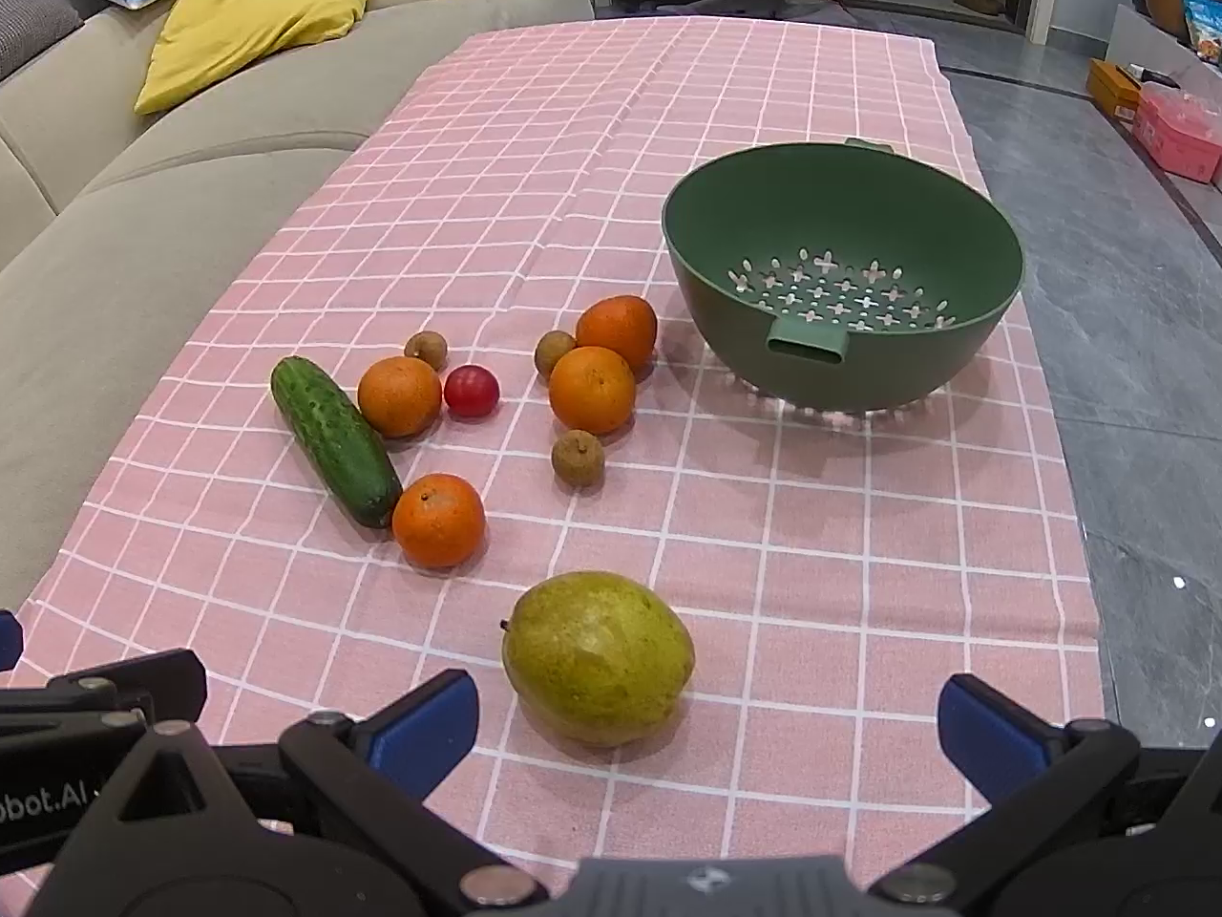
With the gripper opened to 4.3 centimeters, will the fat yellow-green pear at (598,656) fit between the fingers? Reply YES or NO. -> NO.
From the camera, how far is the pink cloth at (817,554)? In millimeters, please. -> ~326 millimeters.
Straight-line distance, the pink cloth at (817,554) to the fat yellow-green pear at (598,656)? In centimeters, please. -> ~13.0 centimeters.
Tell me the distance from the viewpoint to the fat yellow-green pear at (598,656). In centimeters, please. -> ~23.3 centimeters.
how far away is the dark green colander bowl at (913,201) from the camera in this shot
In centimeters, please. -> ~41.1 centimeters.
